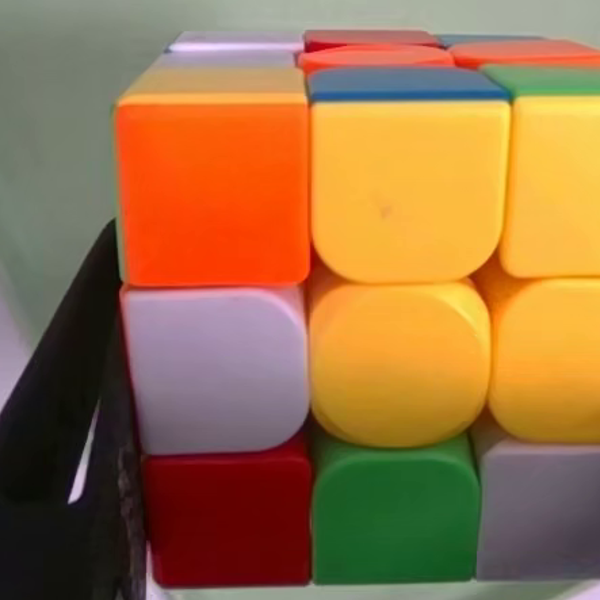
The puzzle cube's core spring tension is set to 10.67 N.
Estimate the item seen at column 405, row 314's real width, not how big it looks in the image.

about 2.1cm

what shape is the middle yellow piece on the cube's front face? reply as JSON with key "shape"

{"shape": "rounded square"}

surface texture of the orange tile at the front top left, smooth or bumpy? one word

Smooth

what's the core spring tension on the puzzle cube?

10.67 N

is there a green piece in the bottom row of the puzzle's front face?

Yes, there's a green one in the bottom row.

